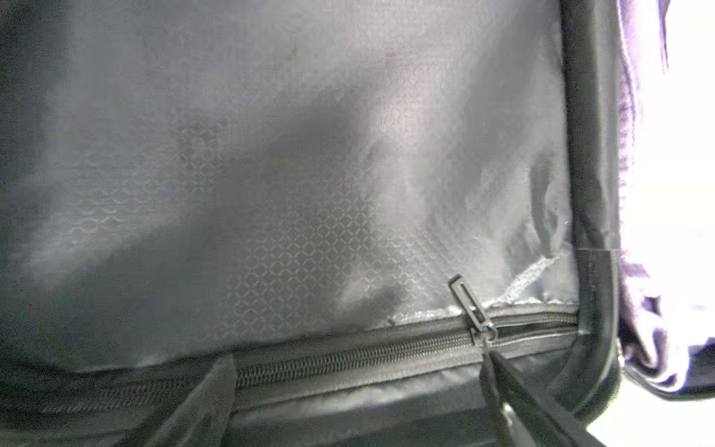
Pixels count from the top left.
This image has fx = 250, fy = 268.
What is the distance between the spot at pixel column 424, row 185 and the spot at pixel column 230, row 433, measured point to point? (in cm) Number only.
15.7
What is the distance between the spot at pixel column 447, row 172 and the spot at pixel column 105, row 149, measured point to point? (in cm) Number only.
14.8
What is the distance between the spot at pixel column 346, row 108 and the spot at pixel column 155, row 83, measured point to point? (in cm) Number only.
8.0
Is the spot at pixel column 105, row 149 out past 20 cm from the camera?
no
